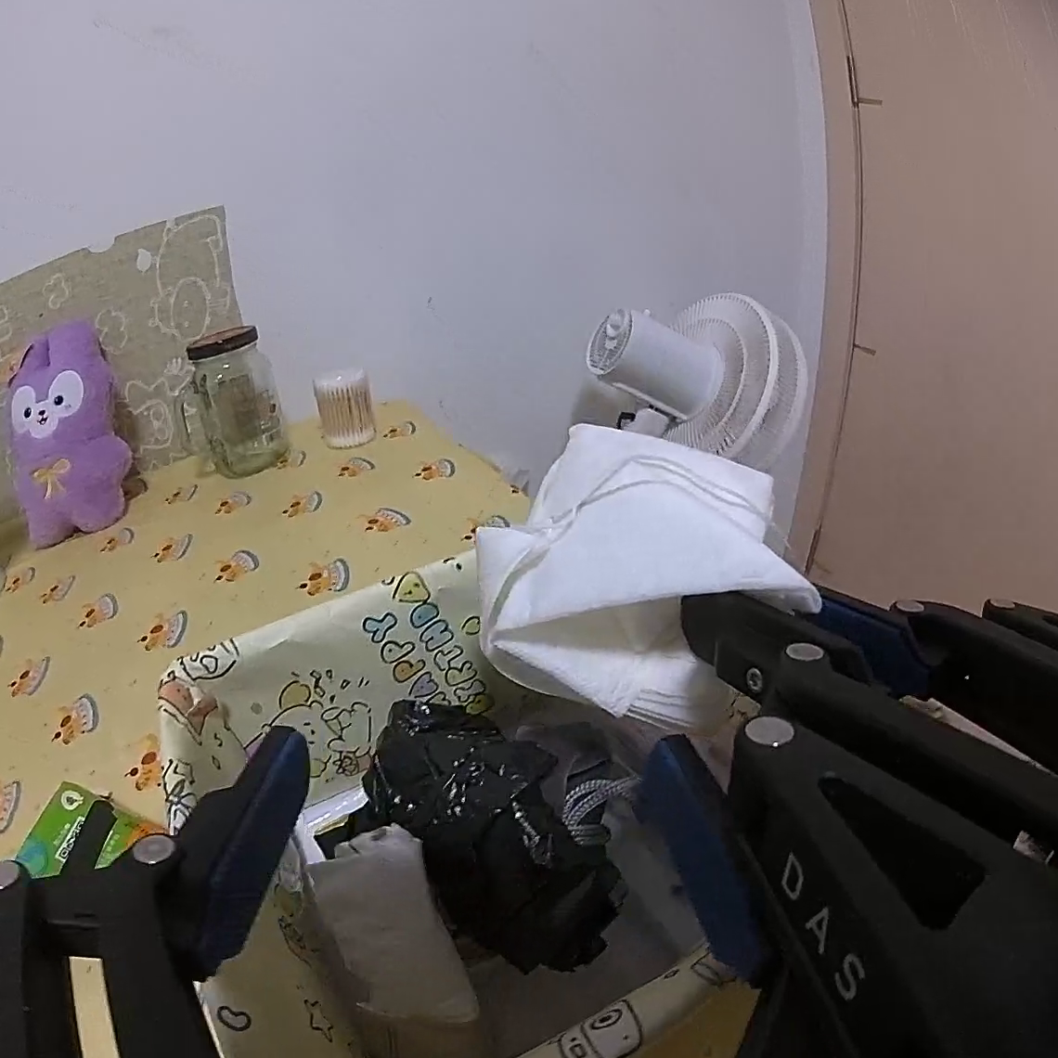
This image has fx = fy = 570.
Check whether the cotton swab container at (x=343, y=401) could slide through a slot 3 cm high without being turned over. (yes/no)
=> no
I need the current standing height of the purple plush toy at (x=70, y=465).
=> 18.3 cm
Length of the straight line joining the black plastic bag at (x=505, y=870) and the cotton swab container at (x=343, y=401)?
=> 49.0 cm
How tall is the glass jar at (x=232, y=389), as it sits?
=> 13.0 cm
